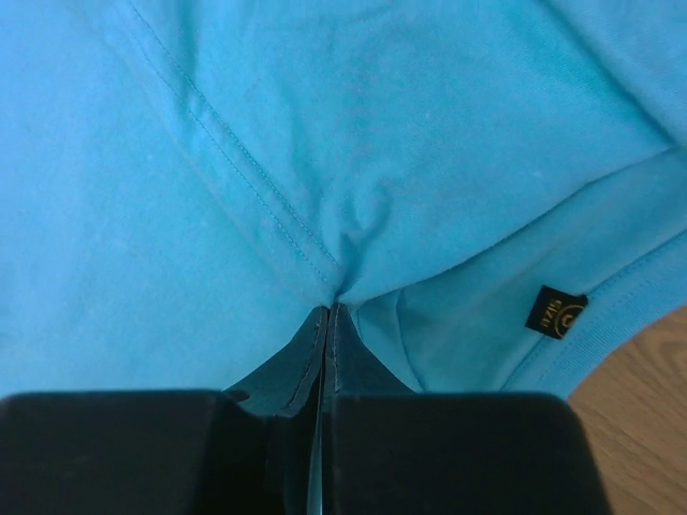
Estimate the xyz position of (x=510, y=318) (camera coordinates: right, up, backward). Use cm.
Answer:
(6.1, -2.1, -15.8)

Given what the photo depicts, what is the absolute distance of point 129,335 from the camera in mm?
195

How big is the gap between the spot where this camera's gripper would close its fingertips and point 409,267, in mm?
33

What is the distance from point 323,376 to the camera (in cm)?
8.7

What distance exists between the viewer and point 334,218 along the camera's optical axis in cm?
15.6

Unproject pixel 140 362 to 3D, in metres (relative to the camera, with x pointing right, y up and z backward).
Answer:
(-0.097, -0.048, -0.199)

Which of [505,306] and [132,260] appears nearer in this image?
[505,306]

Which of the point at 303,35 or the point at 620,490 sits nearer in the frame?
the point at 303,35

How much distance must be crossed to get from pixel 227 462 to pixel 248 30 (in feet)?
0.476

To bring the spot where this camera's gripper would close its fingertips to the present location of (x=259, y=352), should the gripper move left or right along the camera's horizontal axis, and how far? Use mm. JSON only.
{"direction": "left", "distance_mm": 32}

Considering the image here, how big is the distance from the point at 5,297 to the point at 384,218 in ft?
0.632

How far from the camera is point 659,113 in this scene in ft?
0.413

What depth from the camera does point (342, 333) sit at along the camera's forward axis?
0.371ft

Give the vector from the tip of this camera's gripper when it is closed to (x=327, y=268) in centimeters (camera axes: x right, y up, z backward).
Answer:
(-0.1, 1.6, -1.1)

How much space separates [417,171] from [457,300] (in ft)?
0.164

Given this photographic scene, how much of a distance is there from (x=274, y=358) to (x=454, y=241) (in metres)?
0.080

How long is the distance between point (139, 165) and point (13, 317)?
116mm

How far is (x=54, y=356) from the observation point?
0.212 meters

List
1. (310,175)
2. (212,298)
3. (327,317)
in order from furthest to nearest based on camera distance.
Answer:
(212,298)
(310,175)
(327,317)

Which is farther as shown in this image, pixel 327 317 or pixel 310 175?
pixel 310 175

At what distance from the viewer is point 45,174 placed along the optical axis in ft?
0.584

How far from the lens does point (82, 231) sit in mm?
183

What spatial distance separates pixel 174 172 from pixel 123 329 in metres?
0.082

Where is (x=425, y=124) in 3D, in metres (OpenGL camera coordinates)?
(0.027, 0.046, -0.143)

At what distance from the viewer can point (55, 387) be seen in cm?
21.9

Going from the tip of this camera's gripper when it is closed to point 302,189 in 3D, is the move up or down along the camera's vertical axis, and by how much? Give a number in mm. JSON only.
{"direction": "up", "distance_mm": 45}

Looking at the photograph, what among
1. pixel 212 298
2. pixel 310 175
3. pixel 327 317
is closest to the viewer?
pixel 327 317
